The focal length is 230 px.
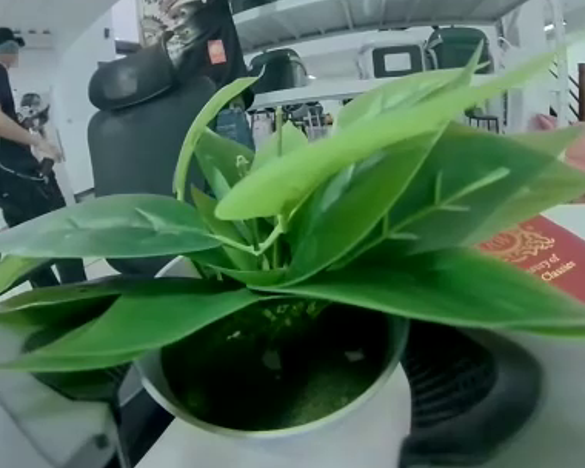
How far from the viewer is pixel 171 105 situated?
445 millimetres

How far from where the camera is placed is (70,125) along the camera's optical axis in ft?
7.87

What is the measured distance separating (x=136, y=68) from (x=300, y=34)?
1261 mm

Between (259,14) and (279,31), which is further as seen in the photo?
(279,31)

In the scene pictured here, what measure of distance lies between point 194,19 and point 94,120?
18.37 inches

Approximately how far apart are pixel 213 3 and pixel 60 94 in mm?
3917

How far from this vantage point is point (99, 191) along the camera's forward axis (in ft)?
1.90

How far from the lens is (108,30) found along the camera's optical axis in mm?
2281

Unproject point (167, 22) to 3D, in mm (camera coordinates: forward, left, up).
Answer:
(445, 368, 618)

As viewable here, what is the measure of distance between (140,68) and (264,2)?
93.4 centimetres

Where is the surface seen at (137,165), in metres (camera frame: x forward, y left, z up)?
(0.508, 0.404, 0.164)

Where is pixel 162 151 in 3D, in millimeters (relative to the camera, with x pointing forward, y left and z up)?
(478, 311, 188)

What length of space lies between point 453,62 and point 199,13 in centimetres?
108.0

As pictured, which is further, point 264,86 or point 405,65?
point 264,86

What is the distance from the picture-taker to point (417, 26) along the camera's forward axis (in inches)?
41.01

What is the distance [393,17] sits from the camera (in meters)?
0.95

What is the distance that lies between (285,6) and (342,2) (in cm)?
27.0

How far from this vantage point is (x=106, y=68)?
0.43 m

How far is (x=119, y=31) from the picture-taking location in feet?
8.14

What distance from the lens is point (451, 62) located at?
776 millimetres

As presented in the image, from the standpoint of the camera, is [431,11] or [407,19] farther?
[407,19]
